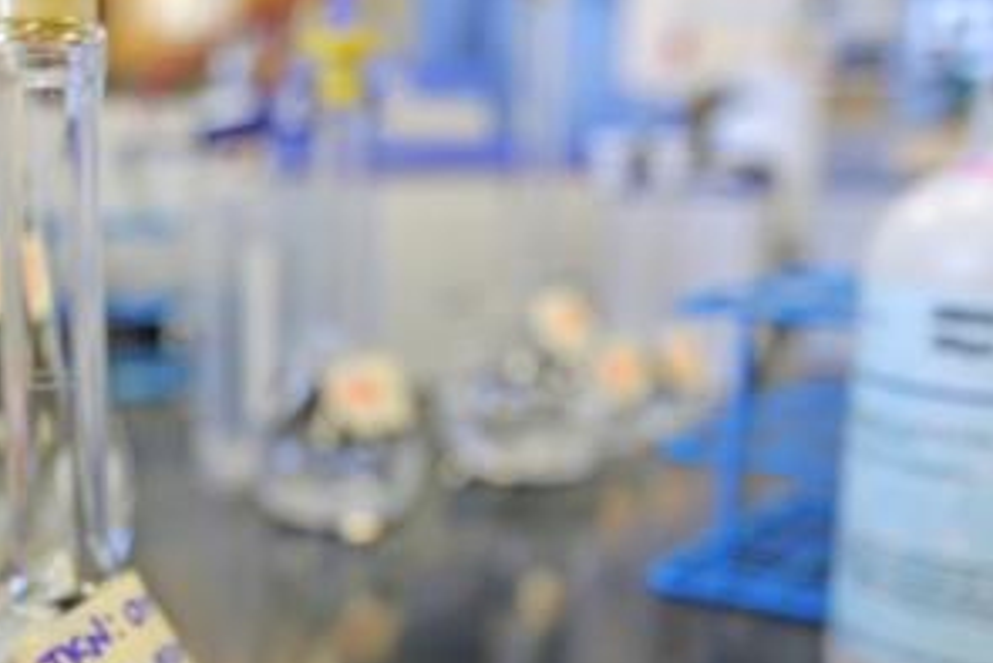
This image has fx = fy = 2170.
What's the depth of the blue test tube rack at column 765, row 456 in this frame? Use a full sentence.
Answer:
Measured from the camera, the blue test tube rack at column 765, row 456 is 0.602 metres away.
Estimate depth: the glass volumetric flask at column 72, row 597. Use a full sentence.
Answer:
Along the camera's viewing axis, the glass volumetric flask at column 72, row 597 is 0.336 metres out.
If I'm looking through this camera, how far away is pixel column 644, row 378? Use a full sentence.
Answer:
Pixel column 644, row 378 lies at roughly 0.759 metres from the camera.
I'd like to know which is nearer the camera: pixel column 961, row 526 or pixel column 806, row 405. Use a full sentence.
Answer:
Of pixel column 961, row 526 and pixel column 806, row 405, nearest the camera position is pixel column 961, row 526.
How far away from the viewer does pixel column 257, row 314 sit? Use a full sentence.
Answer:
Along the camera's viewing axis, pixel column 257, row 314 is 0.693 metres out.
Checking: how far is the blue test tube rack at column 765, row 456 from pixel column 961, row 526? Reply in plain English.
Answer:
Straight-line distance, the blue test tube rack at column 765, row 456 to pixel column 961, row 526: 0.196 metres.
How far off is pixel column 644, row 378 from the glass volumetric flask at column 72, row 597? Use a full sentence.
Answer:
Measured point to point, the glass volumetric flask at column 72, row 597 and pixel column 644, row 378 are 0.455 metres apart.
